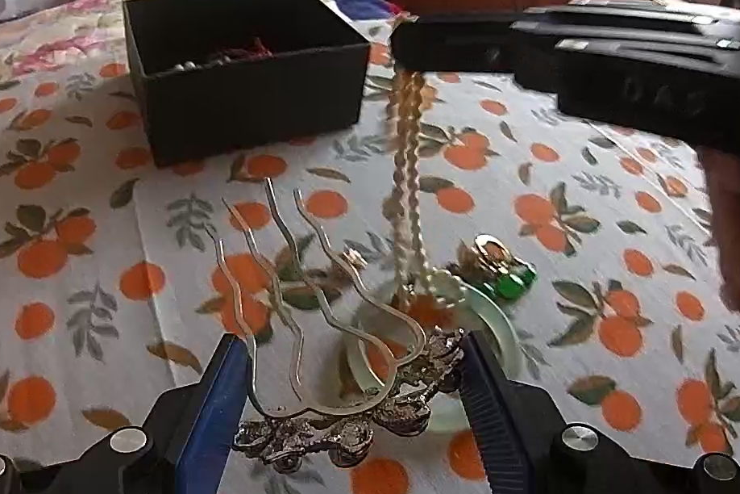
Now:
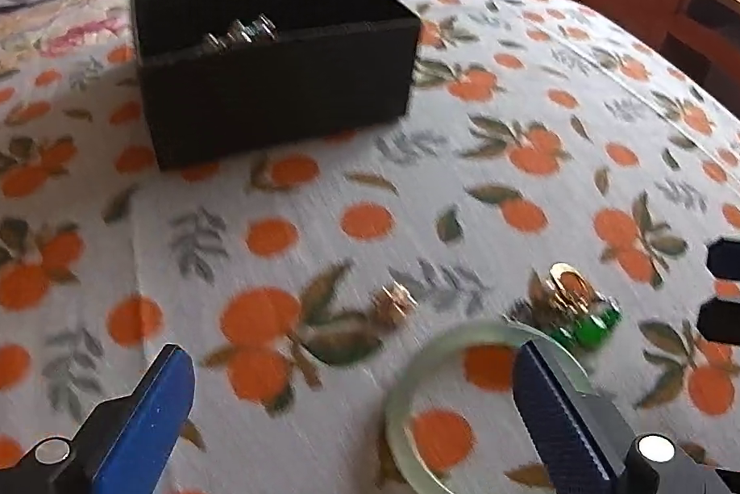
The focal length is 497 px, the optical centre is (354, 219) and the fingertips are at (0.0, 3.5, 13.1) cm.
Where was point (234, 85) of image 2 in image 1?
[219, 97]
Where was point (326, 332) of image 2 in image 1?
[296, 286]
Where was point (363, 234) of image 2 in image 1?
[324, 214]
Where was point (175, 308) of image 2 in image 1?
[175, 271]
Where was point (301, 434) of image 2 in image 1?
[279, 361]
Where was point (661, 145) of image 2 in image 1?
[581, 145]
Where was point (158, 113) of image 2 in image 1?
[156, 120]
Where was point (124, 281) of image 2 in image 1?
[132, 251]
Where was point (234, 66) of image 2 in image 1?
[219, 81]
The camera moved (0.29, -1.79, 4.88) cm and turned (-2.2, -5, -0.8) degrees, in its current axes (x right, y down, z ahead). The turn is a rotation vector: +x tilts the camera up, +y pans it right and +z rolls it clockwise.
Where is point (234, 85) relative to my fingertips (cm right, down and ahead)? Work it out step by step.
Same point in image 1: (219, 97)
Lens distortion: small
Without the rotation = (219, 97) rotated by (2.2, 5, 0.8) degrees = (265, 78)
Disparity in x = 265 - 234 = 31 px
Pixels from centre = 265 - 354 = -89 px
Depth = (focal length · move right - pixels from centre · move ahead) / disparity = (497 · 0.29 - (-89) · 4.88) / 31 = (144.13 - (-434.32)) / 31 = 578.45 / 31 = 18.7 cm
Right of the camera ≈ -4.7 cm
Down from the camera ≈ -5.3 cm
From the fingertips = (right, down, depth) - fingertips = (-4.7, -5.3, 18.7) - (0.0, 3.5, 13.1) = (-4.7, -8.8, 5.6) cm
Between the fingers? no
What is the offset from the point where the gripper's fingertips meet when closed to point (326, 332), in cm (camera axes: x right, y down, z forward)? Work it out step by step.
Same point in image 1: (296, 286)
Lens distortion: small
Without the rotation = (296, 286) rotated by (2.2, 5, 0.8) degrees = (339, 266)
Disparity in y = 266 - 332 = -66 px
Pixels from centre = 266 - 219 = 47 px
Depth = (focal length · move down - pixels from centre · move ahead) / disparity = (497 · (-1.79) - 47 · 4.88) / (-66) = (-889.63 - 229.36) / (-66) = -1118.99 / (-66) = 17.0 cm
Right of the camera = (x - centre x) · depth / focal length = (326 - 354) · 17.0 / 497 = -1.0 cm
Down from the camera = (y - centre y) · depth / focal length = (332 - 219) · 17.0 / 497 = 3.9 cm
From the fingertips = (right, down, depth) - fingertips = (-1.0, 3.9, 17.0) - (0.0, 3.5, 13.1) = (-1.0, 0.4, 3.9) cm
Between the fingers? no
